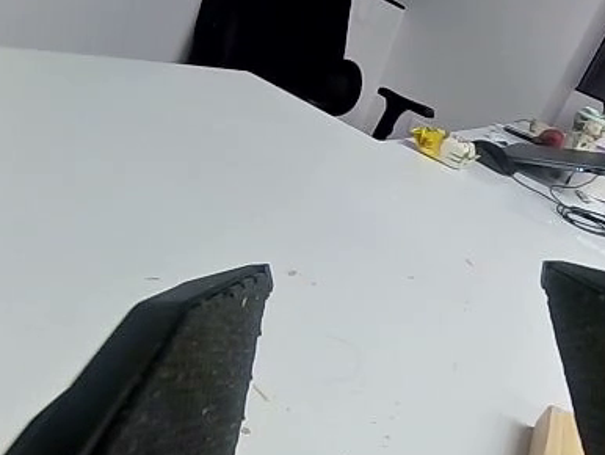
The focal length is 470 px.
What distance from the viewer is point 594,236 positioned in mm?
637

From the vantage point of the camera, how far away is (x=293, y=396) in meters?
0.211

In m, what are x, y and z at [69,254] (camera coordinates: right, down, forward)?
(-0.110, 0.014, 0.256)

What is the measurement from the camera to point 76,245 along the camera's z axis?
0.265 meters

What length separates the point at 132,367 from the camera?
64 millimetres

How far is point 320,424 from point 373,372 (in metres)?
0.048

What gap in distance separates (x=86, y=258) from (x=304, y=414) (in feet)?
0.441

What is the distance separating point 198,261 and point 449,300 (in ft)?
0.568

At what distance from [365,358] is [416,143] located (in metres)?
0.525

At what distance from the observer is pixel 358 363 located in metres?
0.242

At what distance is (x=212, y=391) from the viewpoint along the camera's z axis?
0.077m

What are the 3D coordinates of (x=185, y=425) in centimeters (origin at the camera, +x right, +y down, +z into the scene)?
(-1.6, 2.7, 6.9)

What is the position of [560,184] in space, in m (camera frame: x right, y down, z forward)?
(0.517, -0.089, 0.887)

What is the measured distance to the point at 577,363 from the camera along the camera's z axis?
7.6 cm

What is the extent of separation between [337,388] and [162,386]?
0.170 meters

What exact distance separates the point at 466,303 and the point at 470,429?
5.02 inches

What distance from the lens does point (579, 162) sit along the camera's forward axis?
0.811 meters

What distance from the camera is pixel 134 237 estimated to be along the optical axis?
0.936 feet
